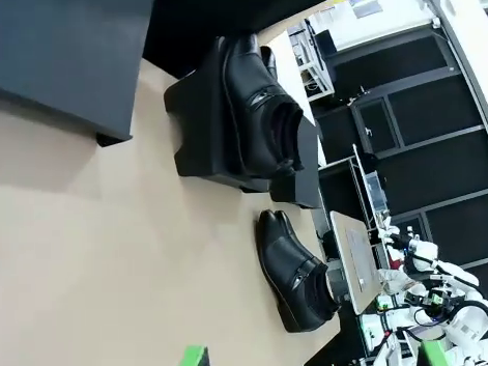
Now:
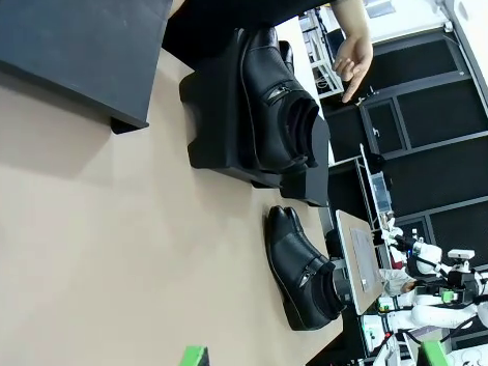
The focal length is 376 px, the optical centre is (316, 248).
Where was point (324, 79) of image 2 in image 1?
[314, 81]
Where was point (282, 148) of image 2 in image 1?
[267, 153]
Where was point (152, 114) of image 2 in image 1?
[137, 126]
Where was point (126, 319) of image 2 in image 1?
[119, 327]
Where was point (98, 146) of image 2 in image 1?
[86, 160]
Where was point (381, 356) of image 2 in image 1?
[382, 354]
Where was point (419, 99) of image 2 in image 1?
[410, 96]
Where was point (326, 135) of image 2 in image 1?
[317, 137]
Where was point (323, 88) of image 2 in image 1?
[313, 90]
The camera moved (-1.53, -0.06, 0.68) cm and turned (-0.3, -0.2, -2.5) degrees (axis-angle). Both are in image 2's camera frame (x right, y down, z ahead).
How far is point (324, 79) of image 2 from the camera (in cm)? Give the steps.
Match in image 1: (314, 81)
Lens distortion: too large to triangulate
Depth ≈ 416.2 cm
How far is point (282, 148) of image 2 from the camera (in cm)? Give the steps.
Match in image 1: (267, 153)
Lens distortion: small
Corrected for the turn = (267, 153) rotated by (0.3, 0.2, 2.5) degrees = (273, 149)
Parallax in x = 273 − 282 = -9 px, too small to triangulate
Depth ≈ 56.0 cm
